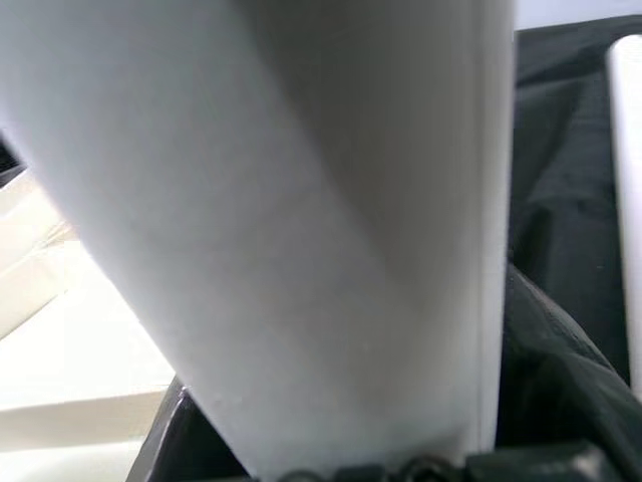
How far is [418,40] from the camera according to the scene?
0.044 meters

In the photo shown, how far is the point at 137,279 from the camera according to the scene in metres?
0.057

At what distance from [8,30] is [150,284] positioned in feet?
0.107

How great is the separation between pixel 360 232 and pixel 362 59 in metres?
0.020

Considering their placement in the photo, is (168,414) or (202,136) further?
(168,414)

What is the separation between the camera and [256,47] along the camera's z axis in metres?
0.041

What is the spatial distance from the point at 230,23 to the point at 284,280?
1.16 inches

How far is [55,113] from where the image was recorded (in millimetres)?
47

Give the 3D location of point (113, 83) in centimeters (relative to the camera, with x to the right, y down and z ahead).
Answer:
(-2.3, -1.7, 4.5)

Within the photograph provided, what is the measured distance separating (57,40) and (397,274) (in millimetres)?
47

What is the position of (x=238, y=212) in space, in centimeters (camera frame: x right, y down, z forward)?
(-1.0, -0.3, 4.8)

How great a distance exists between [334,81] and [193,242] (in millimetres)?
26

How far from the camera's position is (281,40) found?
41mm

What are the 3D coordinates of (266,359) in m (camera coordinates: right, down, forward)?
(-0.008, 0.018, 0.059)

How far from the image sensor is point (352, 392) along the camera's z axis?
0.202 ft

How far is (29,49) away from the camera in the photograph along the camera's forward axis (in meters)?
0.042

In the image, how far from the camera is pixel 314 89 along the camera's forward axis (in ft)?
0.143

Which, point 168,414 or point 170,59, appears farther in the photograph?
point 168,414

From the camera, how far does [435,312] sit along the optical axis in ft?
0.193
